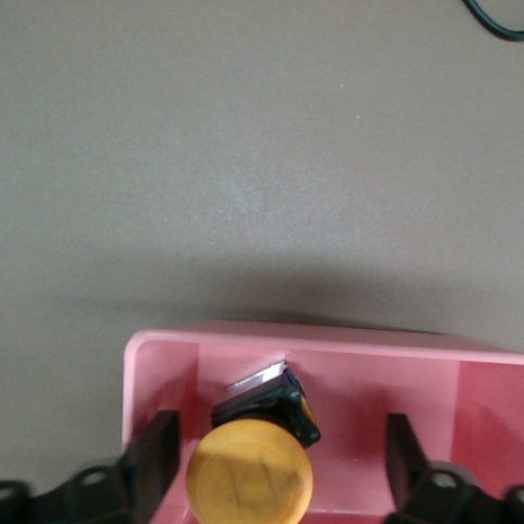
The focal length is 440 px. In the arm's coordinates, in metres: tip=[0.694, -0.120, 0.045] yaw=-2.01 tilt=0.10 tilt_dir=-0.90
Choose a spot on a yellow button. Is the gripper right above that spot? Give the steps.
Yellow button: at (250, 483)
Where the gripper would land: (286, 430)
Offset right in the image: about -0.010 m
Offset up in the image: about -0.002 m
Image right, in the arm's axes = (cos(yaw), sin(yaw)) = (cos(-2.01), sin(-2.01)) = (-0.425, -0.905)
Image up, in the arm's axes = (-sin(yaw), cos(yaw)) = (0.905, -0.425)
Move = offset right * image right + offset up * image up = -0.010 * (-0.425, -0.905) + (-0.002) * (0.905, -0.425) = (0.002, 0.010) m
Goal = tip + move = (0.694, -0.120) + (0.002, 0.010) = (0.696, -0.110) m
Length of the move = sqrt(0.002^2 + 0.010^2) = 0.010 m
Lined up (within 0.02 m)? 0.010 < 0.02, so yes
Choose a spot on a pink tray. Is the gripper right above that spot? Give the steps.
Pink tray: at (504, 394)
Where the gripper would land: (286, 430)
Offset right in the image: about 0.089 m
Offset up in the image: about 0.008 m
Image right, in the arm's axes = (cos(yaw), sin(yaw)) = (cos(-2.01), sin(-2.01)) = (-0.425, -0.905)
Image up, in the arm's axes = (-sin(yaw), cos(yaw)) = (0.905, -0.425)
Move = offset right * image right + offset up * image up = 0.089 * (-0.425, -0.905) + 0.008 * (0.905, -0.425) = (-0.031, -0.084) m
Goal = tip + move = (0.694, -0.120) + (-0.031, -0.084) = (0.663, -0.204) m
Length of the move = sqrt((-0.031)^2 + (-0.084)^2) = 0.090 m
Lined up (within 0.02 m)? 0.090 >= 0.02, so no
